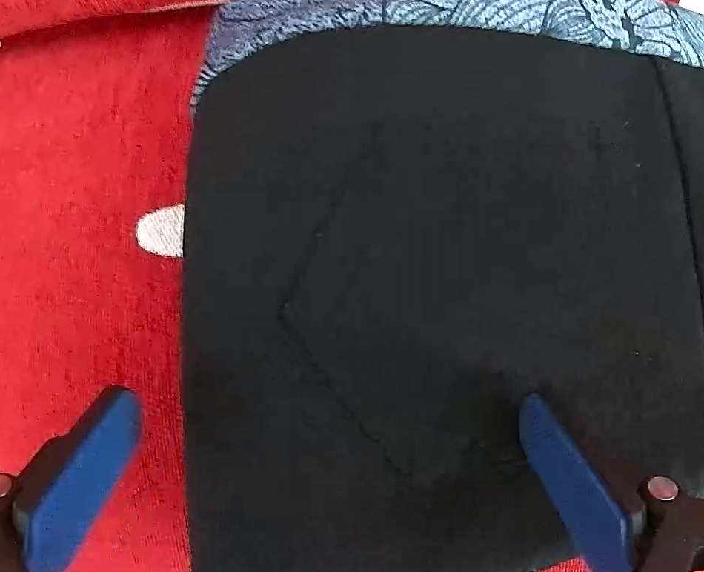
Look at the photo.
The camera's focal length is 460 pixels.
camera-nearest of point (236, 98) and the red cover @ (28, 196) - point (236, 98)
the blue patterned garment @ (474, 8) distance to camera - 12.4 centimetres
the black pants @ (474, 271) depth - 12.0 centimetres
point (42, 193) to point (570, 207) depth separation - 7.5 centimetres
